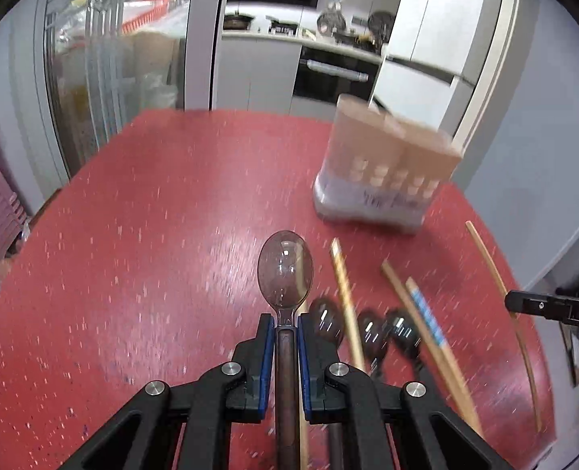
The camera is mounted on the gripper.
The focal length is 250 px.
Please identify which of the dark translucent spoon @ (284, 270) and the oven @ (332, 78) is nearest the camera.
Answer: the dark translucent spoon
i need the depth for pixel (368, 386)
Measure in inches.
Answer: 2.6in from the camera.
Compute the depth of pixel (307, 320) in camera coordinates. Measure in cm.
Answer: Estimated at 11.0cm.
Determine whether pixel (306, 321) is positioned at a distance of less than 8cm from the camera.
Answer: No
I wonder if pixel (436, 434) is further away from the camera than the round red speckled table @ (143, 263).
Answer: No
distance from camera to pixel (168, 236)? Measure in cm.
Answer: Its depth is about 25.2cm.
